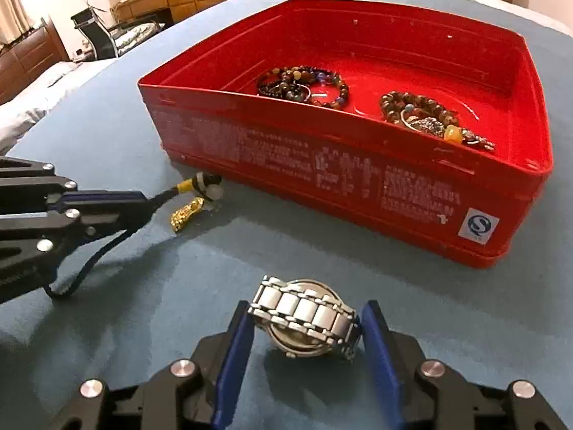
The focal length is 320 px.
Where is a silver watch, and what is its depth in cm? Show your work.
Location: (302, 314)
Edges: (250, 314), (358, 323)
Size in the image = sqrt((358 - 250)**2 + (323 - 314)**2) = 108 px
Real size ~ 4.0 cm
Distance from the camera = focal length * real size / size in the image = 320 * 4.0 / 108 = 11.9 cm
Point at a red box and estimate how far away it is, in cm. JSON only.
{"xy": [456, 201], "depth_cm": 12.4}
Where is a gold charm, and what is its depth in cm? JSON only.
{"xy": [183, 215], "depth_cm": 18.1}
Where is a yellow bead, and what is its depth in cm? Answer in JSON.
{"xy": [454, 133], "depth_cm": 18.9}
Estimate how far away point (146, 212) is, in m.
0.161
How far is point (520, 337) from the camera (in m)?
0.121
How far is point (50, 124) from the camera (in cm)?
33.5
